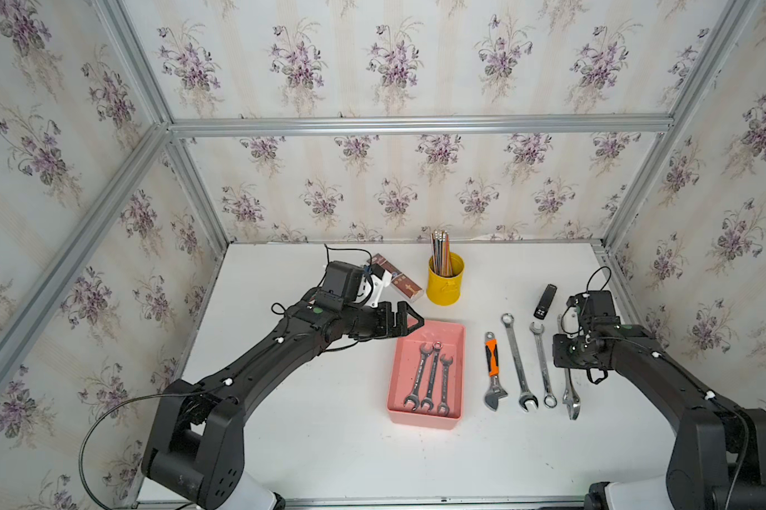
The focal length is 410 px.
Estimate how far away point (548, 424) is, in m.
0.902
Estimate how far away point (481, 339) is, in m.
1.020
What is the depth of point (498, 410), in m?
0.901
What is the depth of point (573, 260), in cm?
120.6
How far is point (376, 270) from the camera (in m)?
0.796
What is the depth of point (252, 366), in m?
0.506
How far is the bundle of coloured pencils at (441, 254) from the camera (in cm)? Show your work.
Actual size: about 11.7 cm
Edge pixels: (441, 231), (441, 276)
Apparent size = 276 - 231 = 45 px
Depth = focal length * actual size / apparent size = 410 * 11.7 / 45 = 106.6 cm
